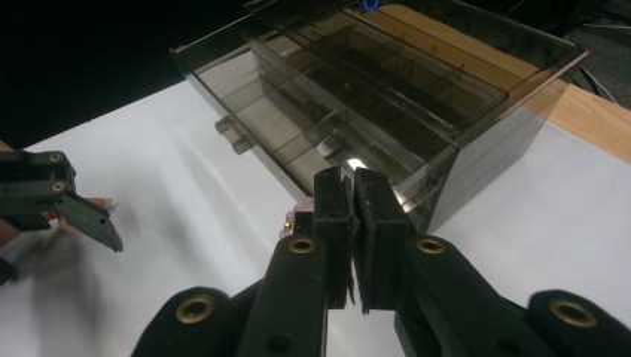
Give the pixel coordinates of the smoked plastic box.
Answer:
(357, 162)

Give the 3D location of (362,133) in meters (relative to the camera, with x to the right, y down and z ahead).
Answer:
(0.033, -0.031, 0.224)

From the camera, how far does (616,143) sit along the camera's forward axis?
306 millimetres

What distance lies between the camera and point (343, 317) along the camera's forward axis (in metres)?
0.219

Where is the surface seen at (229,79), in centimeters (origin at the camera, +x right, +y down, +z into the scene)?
(-8.0, -9.3, 30.4)

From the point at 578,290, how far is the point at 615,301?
0.066 feet

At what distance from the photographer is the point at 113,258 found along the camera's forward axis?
0.262 metres

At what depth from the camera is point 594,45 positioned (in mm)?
1494

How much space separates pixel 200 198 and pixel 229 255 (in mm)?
66

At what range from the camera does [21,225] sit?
0.203m

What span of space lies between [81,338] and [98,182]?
14.7 cm

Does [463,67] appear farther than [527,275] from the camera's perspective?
Yes

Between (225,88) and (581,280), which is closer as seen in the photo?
(581,280)

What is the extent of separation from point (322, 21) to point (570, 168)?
26.9 centimetres

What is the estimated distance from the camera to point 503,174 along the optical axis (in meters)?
0.277

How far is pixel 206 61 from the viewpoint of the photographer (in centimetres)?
28.5

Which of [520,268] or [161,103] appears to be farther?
[161,103]

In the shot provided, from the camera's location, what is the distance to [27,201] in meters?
0.185
